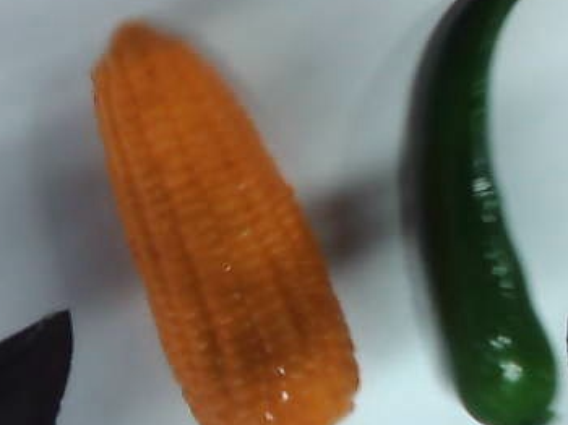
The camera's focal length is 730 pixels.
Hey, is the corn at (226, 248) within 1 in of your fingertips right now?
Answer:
No.
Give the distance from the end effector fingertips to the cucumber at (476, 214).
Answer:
Straight-line range from the fingertips to the cucumber at (476, 214): 102 mm.
